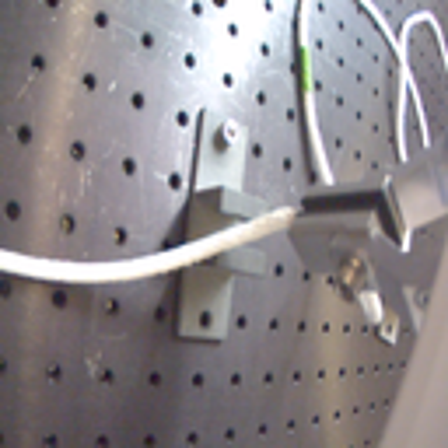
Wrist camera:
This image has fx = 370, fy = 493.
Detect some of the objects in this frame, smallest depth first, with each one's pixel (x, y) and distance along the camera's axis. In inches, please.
- white cable: [50, 271], 5.2 in
- gray metal bracket: [218, 201], 6.2 in
- gray metal connector block: [239, 260], 6.4 in
- gray metal connector block: [239, 204], 6.4 in
- silver metal screw: [229, 134], 7.4 in
- white cable: [320, 159], 9.0 in
- white cable: [376, 15], 11.2 in
- gray metal bracket: [390, 323], 11.2 in
- white cable: [428, 19], 14.2 in

